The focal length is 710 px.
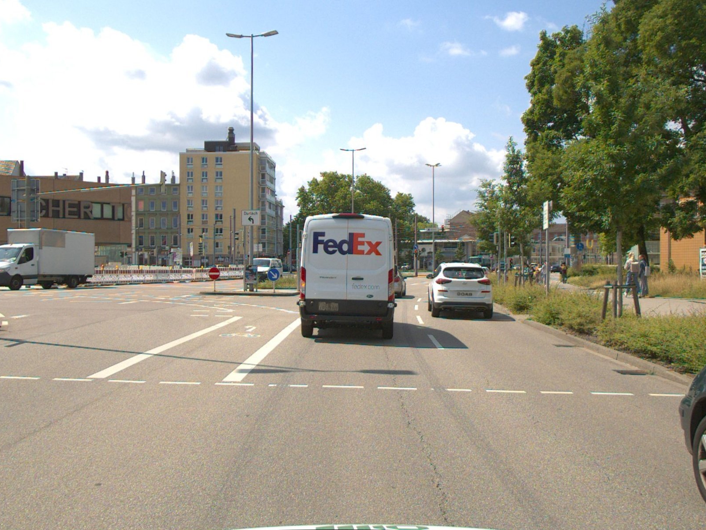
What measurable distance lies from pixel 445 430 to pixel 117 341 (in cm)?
881

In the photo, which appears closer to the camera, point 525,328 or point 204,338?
point 204,338

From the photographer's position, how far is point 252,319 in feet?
64.2

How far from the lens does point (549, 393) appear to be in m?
9.05

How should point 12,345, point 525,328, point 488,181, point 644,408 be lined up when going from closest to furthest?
1. point 644,408
2. point 12,345
3. point 525,328
4. point 488,181

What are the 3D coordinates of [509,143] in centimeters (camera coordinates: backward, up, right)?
(-2752, 446, 602)

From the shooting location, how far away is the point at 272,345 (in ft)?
44.9

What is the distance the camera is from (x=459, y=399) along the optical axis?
8518 millimetres

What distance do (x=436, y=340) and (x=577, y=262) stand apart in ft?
168

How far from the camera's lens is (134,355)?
11.7m

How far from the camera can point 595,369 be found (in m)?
11.2

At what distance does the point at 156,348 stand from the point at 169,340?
1.14 metres

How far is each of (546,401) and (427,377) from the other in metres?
1.87

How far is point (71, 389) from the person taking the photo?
8.61m

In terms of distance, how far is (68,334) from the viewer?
14.6 m

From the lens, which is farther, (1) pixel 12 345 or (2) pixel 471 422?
(1) pixel 12 345

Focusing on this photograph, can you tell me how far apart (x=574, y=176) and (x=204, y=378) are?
945 cm

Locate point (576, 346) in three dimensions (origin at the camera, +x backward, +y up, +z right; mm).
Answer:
(-14661, -1570, 4550)

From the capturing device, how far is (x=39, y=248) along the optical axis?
120ft

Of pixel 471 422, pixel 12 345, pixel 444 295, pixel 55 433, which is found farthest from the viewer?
pixel 444 295

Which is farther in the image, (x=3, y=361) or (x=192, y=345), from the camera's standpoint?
(x=192, y=345)

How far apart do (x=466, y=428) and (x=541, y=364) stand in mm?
5321

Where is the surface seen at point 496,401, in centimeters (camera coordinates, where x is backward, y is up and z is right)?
(-830, -151, 166)
